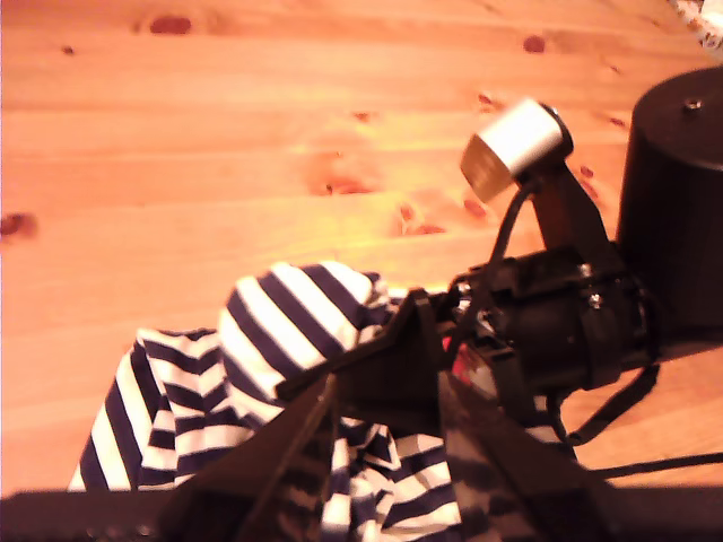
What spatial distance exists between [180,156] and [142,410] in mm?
210

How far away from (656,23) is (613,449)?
2.143 feet

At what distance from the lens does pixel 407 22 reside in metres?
0.582

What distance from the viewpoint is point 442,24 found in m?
0.597

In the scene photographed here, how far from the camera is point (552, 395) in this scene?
223 mm

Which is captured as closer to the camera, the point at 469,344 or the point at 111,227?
the point at 469,344

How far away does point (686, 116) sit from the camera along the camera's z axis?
173mm

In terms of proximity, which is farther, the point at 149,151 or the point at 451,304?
the point at 149,151

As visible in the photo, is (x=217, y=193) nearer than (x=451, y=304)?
No

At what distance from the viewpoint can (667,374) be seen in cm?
43.4

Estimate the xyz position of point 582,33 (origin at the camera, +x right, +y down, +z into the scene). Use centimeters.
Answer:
(27.1, -32.4, 66.9)

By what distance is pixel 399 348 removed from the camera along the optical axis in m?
0.207

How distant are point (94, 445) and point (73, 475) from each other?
0.060 feet

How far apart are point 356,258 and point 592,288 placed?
226mm

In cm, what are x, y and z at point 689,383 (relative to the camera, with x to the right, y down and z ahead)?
(26.7, 8.7, 43.5)

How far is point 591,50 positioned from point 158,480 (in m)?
0.676

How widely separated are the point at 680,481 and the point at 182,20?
1.922ft

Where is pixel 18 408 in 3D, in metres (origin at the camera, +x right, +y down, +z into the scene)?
(-0.205, 0.074, 0.296)

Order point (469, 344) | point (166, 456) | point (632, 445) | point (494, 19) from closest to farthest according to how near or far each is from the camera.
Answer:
point (469, 344) < point (166, 456) < point (632, 445) < point (494, 19)

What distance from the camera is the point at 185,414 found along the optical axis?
30.0 cm

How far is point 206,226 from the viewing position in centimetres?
38.7

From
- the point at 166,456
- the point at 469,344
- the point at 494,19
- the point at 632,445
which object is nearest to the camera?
the point at 469,344

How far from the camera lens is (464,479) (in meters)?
0.108
